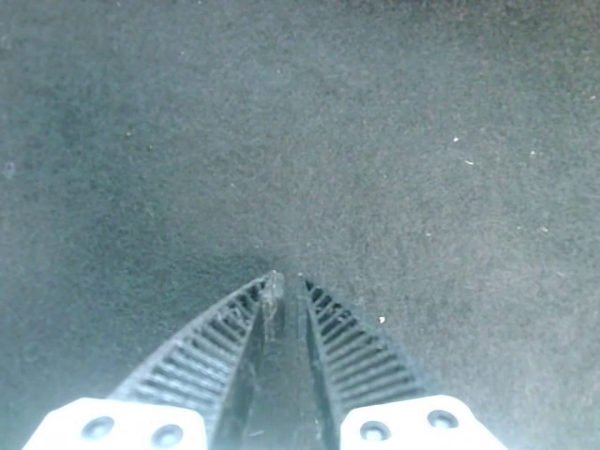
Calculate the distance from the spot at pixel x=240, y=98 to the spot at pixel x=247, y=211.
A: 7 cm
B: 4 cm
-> B: 4 cm
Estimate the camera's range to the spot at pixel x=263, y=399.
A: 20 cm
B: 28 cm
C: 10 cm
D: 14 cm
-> D: 14 cm
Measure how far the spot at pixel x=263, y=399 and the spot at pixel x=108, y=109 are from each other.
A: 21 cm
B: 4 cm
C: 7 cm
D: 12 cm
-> D: 12 cm
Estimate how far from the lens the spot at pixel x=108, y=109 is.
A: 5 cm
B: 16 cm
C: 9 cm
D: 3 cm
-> B: 16 cm
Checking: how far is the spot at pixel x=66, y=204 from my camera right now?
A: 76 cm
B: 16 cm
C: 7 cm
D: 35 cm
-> B: 16 cm
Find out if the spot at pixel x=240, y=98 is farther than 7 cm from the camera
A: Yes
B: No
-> A: Yes
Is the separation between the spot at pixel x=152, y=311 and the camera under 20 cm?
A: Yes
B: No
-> A: Yes
